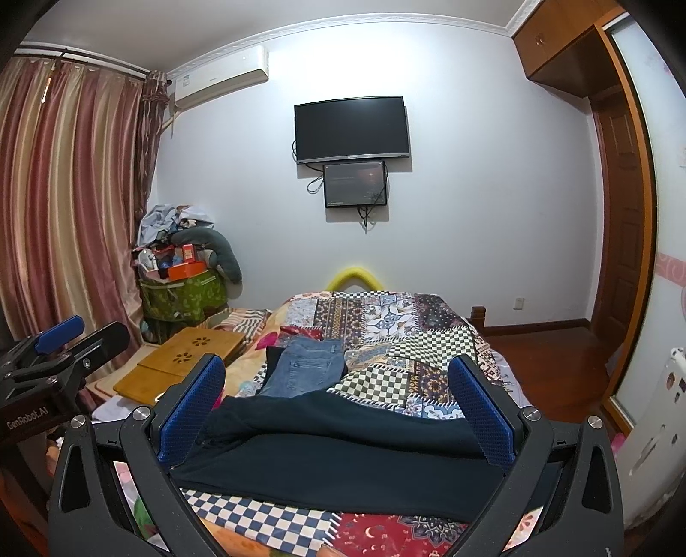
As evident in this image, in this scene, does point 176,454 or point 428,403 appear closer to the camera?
point 176,454

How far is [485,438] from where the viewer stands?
0.234 ft

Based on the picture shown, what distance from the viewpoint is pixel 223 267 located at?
1.823 m

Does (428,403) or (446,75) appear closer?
(428,403)

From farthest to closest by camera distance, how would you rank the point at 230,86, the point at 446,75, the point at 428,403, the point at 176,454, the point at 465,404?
the point at 230,86
the point at 446,75
the point at 428,403
the point at 465,404
the point at 176,454

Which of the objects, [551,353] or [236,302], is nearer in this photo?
[551,353]

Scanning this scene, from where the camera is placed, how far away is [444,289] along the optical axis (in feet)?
5.776

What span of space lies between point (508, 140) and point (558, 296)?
1.290 meters

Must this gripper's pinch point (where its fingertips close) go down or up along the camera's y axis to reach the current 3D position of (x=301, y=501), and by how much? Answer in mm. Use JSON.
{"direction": "down", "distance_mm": 236}

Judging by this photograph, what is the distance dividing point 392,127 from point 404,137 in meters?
0.105

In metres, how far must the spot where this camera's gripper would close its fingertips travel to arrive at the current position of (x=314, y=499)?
0.270

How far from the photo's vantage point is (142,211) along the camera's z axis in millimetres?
1712

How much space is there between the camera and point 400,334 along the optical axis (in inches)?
34.06

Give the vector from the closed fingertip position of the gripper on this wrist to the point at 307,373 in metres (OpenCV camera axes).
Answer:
(-0.079, 0.210, 0.571)

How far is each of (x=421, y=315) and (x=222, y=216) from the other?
1.644 meters

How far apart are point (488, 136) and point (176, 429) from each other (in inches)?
79.74

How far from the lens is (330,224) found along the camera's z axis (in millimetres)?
1760

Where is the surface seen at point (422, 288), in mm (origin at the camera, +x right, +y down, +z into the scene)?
(606, 31, 1785)

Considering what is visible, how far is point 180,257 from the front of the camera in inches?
63.98

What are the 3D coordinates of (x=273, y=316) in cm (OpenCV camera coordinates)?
(-26.4, 14.0, 110.6)

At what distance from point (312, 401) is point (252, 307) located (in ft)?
5.432

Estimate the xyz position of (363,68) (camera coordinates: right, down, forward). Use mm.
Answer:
(196, -1501, 1388)

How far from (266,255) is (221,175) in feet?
2.373

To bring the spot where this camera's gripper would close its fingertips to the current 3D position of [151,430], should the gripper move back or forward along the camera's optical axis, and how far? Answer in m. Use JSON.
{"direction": "back", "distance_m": 0.071}

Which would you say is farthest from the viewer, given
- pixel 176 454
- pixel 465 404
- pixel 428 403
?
pixel 428 403

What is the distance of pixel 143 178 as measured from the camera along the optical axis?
1.638 m

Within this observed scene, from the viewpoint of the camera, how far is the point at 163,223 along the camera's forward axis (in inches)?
70.06
